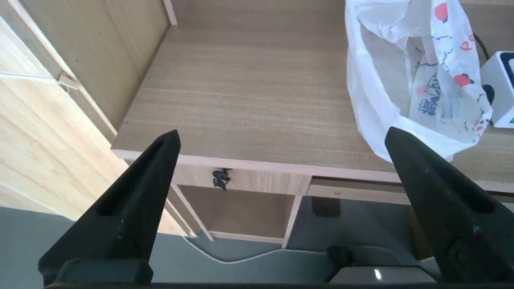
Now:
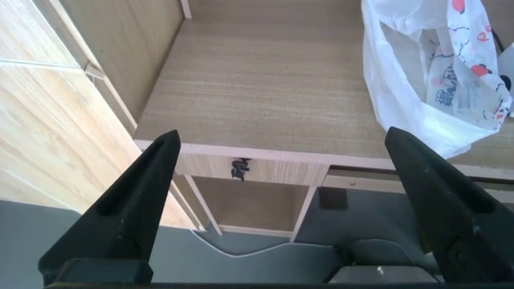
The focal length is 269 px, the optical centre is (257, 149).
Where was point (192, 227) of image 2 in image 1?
[183, 233]
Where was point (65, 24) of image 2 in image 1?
[35, 34]
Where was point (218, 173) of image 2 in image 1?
[201, 182]
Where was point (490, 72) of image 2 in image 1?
[472, 82]
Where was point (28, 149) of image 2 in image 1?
[11, 157]
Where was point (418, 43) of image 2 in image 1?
[404, 51]
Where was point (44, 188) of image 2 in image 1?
[32, 194]
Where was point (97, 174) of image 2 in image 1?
[83, 181]
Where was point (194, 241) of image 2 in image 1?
[186, 247]
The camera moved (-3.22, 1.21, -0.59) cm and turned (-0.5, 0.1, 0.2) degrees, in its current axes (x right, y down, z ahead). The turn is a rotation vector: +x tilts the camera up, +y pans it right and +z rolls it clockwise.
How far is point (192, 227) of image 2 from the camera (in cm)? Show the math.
Match in image 1: (183, 233)
Lens distortion: small
Without the rotation = (183, 233) rotated by (0.5, -0.1, -0.2) degrees = (183, 231)
Disparity in x = 183 - 192 = -9 px, too small to triangulate
Depth ~ 94.6 cm
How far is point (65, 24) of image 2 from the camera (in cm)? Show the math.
Match in image 1: (35, 34)
Lens distortion: small
Without the rotation = (35, 34) rotated by (0.5, -0.1, -0.2) degrees = (33, 32)
Disparity in x = 33 - 65 = -32 px
Pixels from centre = 33 - 257 = -224 px
Depth = (focal length * move right - pixels from centre * move ahead) / disparity = (269 * (-3.22) - (-224) * (-0.59)) / (-32) = (-866.18 - 132.16) / (-32) = -998.34 / (-32) = 31.2 cm
